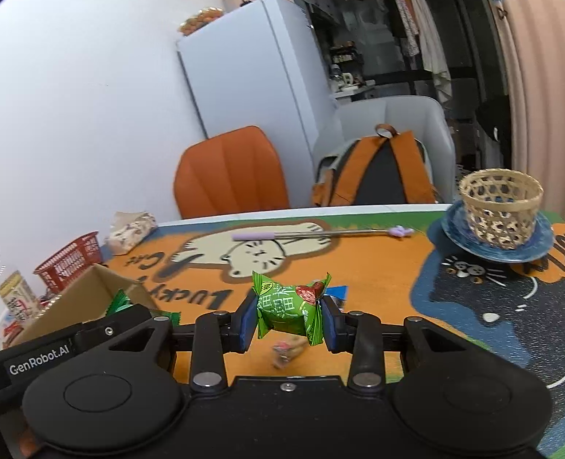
Length of the straight line joining the blue plate @ <458, 237> and the wicker basket @ <501, 206>? In cm, please. Format: JSON

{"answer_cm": 7.1}

Length of the straight line joining the light green snack @ <289, 310> and the purple-handled stick @ <316, 234>? In cm, please. Format: JSON

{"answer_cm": 31.1}

Length of the straight line joining the spot at <174, 180> and the spot at <83, 212>? In cm, please. Format: JSON

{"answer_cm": 43.8}

